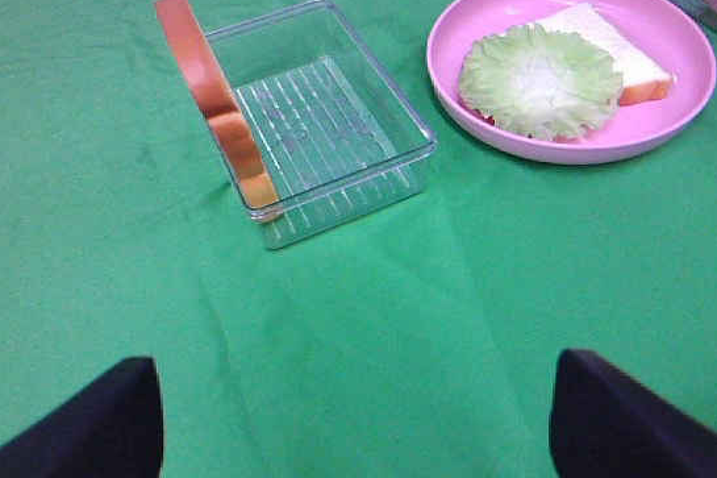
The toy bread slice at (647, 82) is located 44.4 centimeters from the end effector's fingertips.
